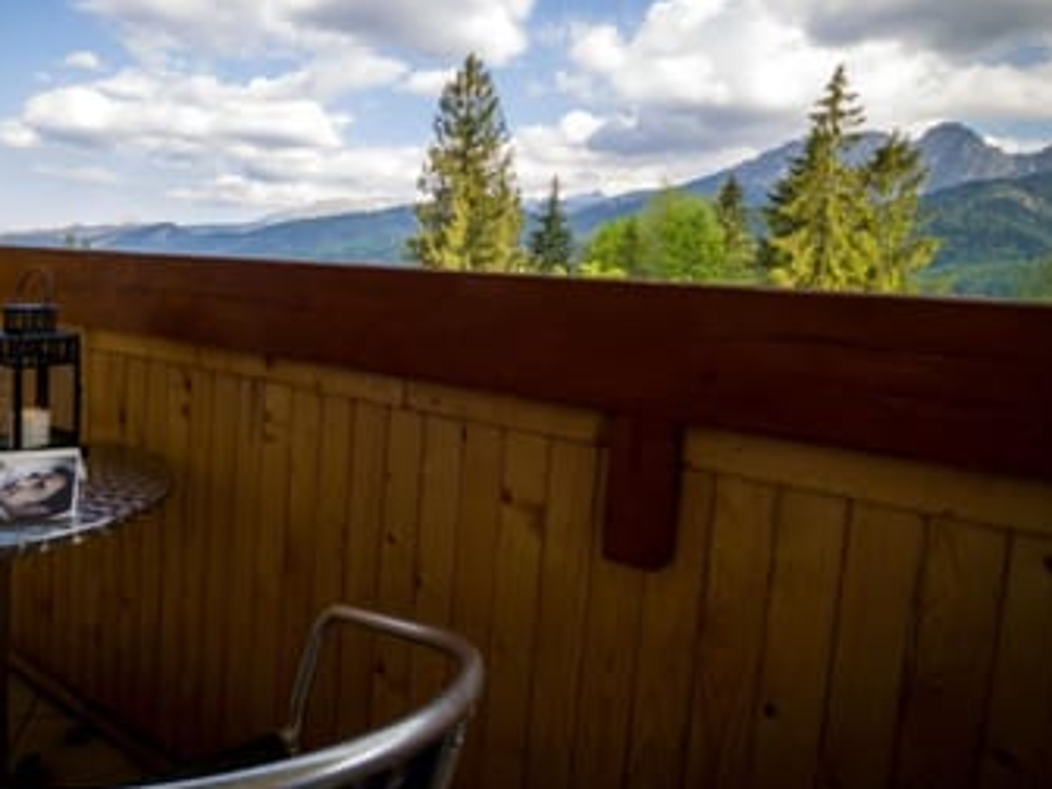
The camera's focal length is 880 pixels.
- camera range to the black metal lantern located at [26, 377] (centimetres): 139
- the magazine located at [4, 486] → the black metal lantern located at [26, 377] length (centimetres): 23
